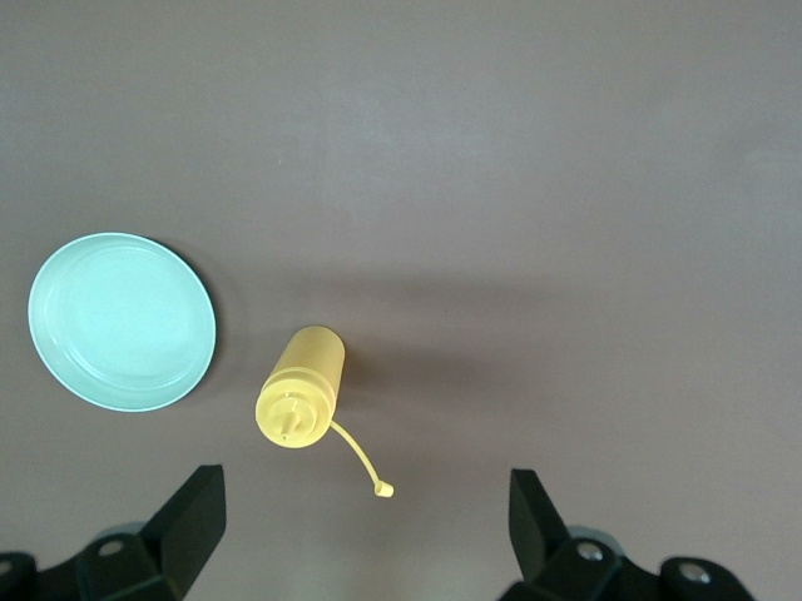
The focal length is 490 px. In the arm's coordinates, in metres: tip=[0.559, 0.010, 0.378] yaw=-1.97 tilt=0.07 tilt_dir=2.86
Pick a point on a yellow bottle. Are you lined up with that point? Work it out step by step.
Yellow bottle: pixel (296, 403)
Where the gripper would land: (388, 294)
Error right in the picture ≈ -0.069 m
Error up in the picture ≈ -0.057 m
Picture right, in the arm's axes = (cos(yaw), sin(yaw)) = (cos(-1.97), sin(-1.97)) = (-0.389, -0.921)
Picture up, in the arm's axes = (-sin(yaw), cos(yaw)) = (0.921, -0.389)
Move = error right × picture right + error up × picture up = -0.069 × (-0.389, -0.921) + (-0.057) × (0.921, -0.389) = (-0.026, 0.086) m
Target = tip + move = (0.559, 0.010) + (-0.026, 0.086) = (0.533, 0.096) m
Length of the move = √((-0.026)² + 0.086²) = 0.090 m
Lined up (within 0.02 m)? 0.090 ≥ 0.02, so no
